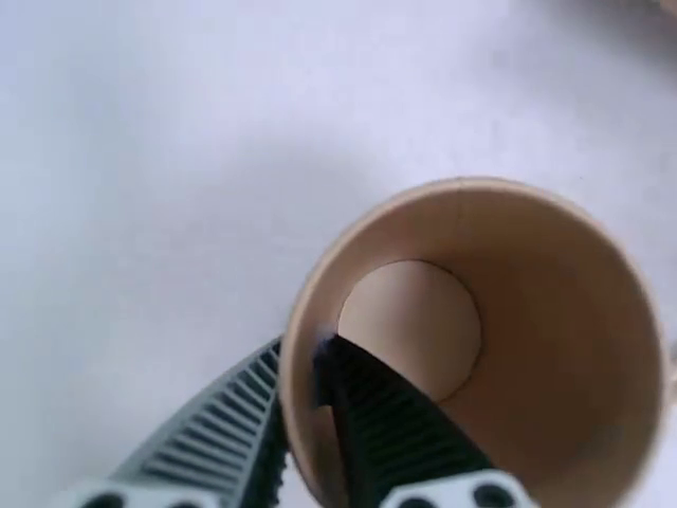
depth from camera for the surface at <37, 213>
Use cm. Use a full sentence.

The camera sees the surface at <37, 213> at a depth of 20.9 cm.

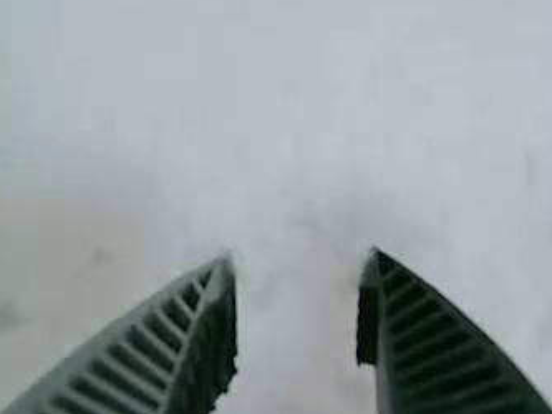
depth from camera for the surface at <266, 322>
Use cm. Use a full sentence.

The camera sees the surface at <266, 322> at a depth of 23.9 cm.

